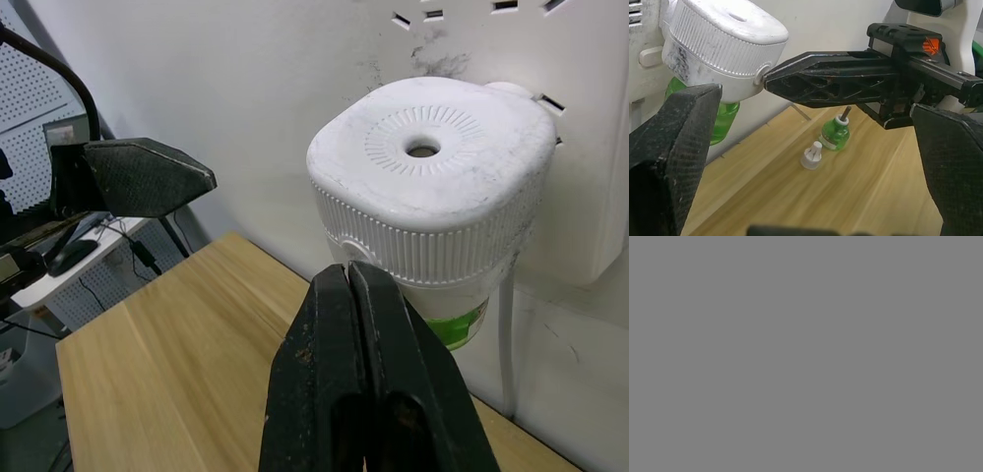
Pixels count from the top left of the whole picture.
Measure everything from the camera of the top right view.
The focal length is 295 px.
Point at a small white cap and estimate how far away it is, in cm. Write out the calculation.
Pixel: (812, 155)
Endpoints: (807, 168), (818, 142)
Apparent size = √((818 - 807)² + (168 - 142)²) = 28 px
True size ≈ 4.0 cm
Depth = focal length × true size / apparent size = 295 × 4.0 / 28 = 42.1 cm
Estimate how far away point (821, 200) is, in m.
0.37
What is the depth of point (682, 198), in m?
0.07
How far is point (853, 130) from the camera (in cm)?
49.3
